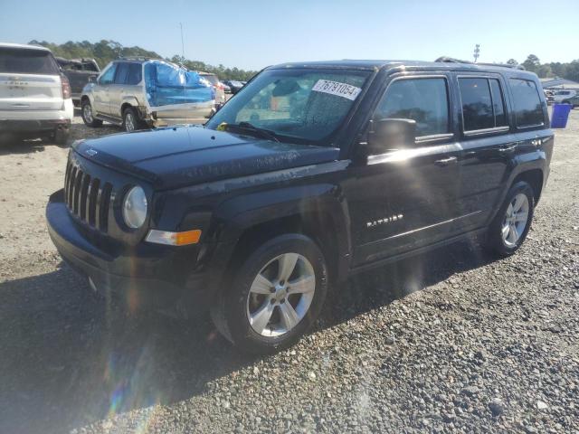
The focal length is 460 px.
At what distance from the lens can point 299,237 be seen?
2.87 metres

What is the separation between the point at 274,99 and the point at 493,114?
84.4 inches

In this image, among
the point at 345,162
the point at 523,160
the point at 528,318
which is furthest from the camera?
the point at 523,160

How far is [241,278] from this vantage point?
2.66 meters

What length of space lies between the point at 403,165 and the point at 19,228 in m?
4.06

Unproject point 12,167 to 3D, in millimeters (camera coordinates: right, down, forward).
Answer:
(-4513, -802, 7414)

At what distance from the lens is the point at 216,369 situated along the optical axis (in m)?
2.84

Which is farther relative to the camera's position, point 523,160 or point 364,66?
point 523,160

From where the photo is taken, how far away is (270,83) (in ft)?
13.1

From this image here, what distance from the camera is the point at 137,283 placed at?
8.01 ft

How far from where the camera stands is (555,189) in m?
8.49

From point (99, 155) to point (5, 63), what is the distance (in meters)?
7.23

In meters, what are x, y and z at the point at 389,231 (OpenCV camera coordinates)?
(0.76, 0.11, 3.47)

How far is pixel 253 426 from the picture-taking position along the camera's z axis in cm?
241

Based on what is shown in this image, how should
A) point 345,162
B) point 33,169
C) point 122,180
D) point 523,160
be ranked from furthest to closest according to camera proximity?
1. point 33,169
2. point 523,160
3. point 345,162
4. point 122,180

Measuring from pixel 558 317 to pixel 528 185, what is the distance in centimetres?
175

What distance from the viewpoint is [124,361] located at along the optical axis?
2852 millimetres

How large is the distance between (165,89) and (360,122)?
321 inches

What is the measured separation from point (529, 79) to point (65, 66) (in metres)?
18.2

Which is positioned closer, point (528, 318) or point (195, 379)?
point (195, 379)

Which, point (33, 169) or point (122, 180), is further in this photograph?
point (33, 169)

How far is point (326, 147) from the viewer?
3.06m

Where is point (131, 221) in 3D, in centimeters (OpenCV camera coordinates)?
(-88, 3, 253)
